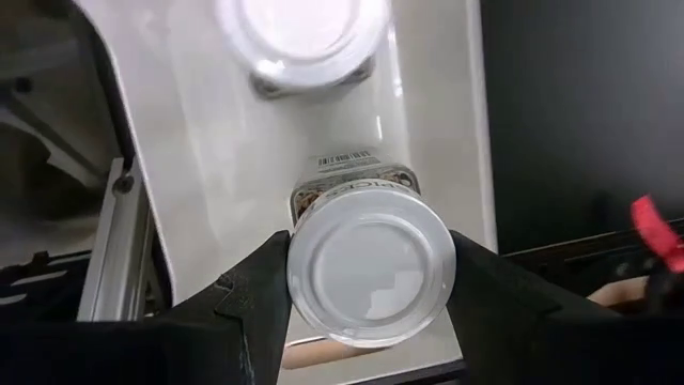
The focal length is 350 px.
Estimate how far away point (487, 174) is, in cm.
23.4
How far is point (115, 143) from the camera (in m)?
0.198
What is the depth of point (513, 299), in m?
0.072
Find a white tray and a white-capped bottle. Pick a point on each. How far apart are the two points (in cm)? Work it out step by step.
White tray: pixel (438, 127), depth ≈ 21.7 cm
White-capped bottle: pixel (368, 266), depth ≈ 9.2 cm
Offset across the image ≈ 8.0 cm
Depth offset = 21.7 - 9.2 = 12.5 cm
Total distance = √(offset across the image² + depth offset²) = √(8.0² + 12.5²) = 14.8 cm
